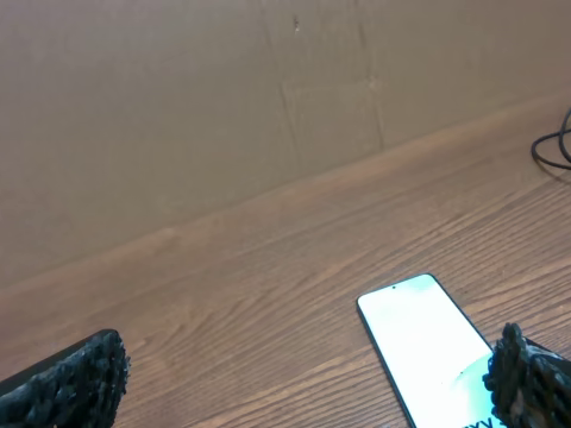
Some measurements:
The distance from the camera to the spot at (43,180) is 565 millimeters.
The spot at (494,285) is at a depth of 321 millimeters.
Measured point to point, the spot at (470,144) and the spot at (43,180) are 631 millimeters apart.
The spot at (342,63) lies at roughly 595 millimeters from the camera.
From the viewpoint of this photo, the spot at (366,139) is 649 millimeters away.
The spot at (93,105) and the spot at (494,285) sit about 537 millimeters from each other.
